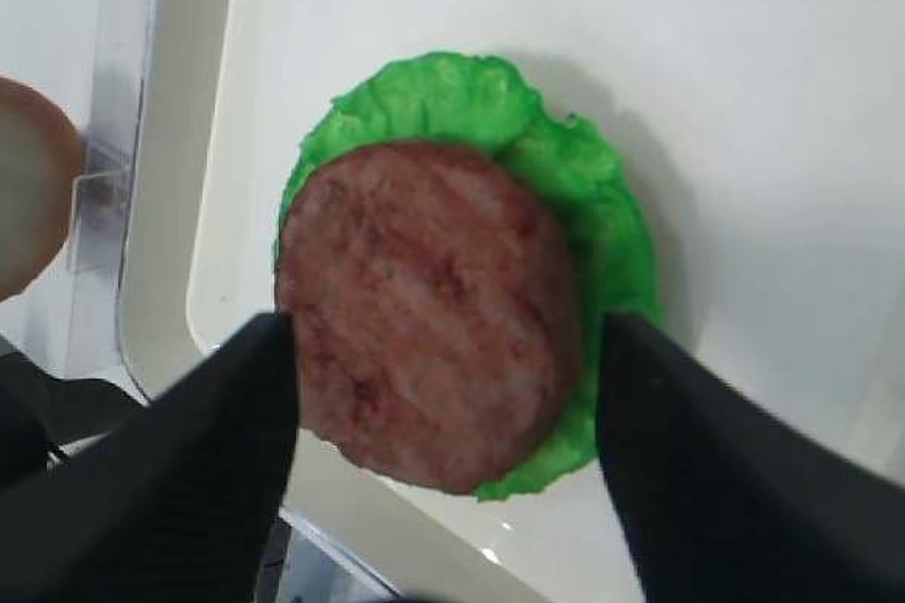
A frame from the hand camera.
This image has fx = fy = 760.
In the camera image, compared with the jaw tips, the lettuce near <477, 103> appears higher.
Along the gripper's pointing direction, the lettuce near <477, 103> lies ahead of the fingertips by 8 cm.
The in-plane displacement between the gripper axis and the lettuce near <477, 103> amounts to 1 cm right and 2 cm up.
